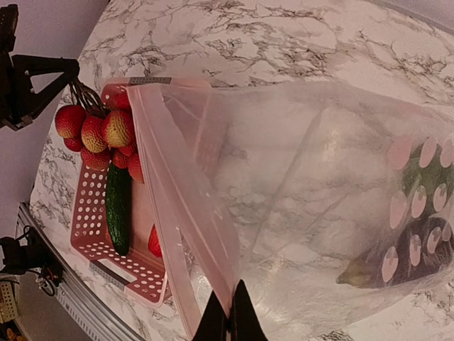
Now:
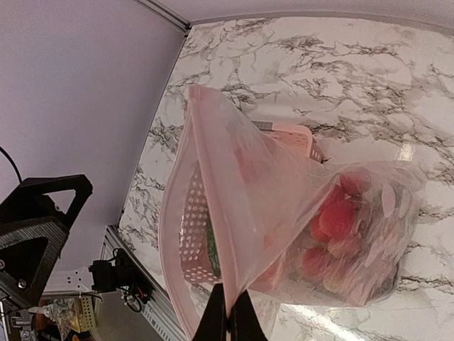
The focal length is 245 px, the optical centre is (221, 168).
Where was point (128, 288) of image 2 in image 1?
[40, 270]
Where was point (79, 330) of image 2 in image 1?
[1, 320]
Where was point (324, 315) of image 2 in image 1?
hidden
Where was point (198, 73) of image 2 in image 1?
[114, 36]
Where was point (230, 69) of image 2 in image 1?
[144, 31]
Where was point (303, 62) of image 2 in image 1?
[219, 24]
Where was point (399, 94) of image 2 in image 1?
[321, 57]
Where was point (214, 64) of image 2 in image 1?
[130, 27]
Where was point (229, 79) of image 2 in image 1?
[142, 42]
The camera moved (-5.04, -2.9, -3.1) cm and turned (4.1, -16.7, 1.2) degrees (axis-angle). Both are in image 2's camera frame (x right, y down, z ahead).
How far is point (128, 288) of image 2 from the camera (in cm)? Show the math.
In image 1: (40, 270)
Lens distortion: too large to triangulate
Depth by eye ≈ 63.2 cm
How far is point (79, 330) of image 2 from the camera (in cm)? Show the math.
In image 1: (1, 320)
Lens distortion: too large to triangulate
Depth by eye ≈ 69.6 cm
